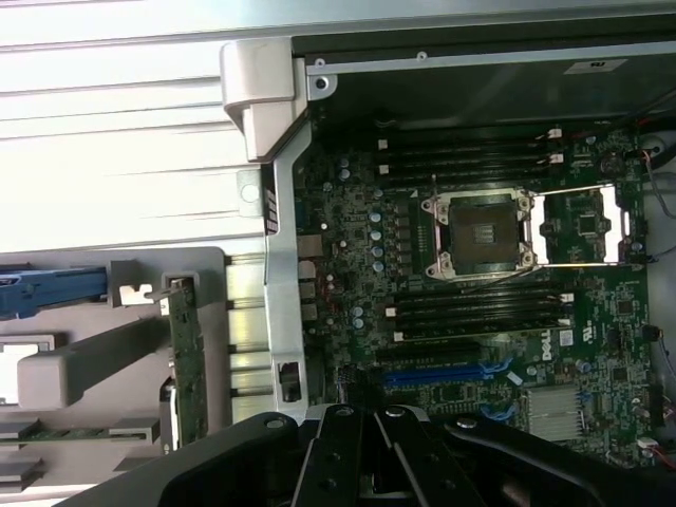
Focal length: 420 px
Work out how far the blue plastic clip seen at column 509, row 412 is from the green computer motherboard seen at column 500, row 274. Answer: Just about 11.8 cm.
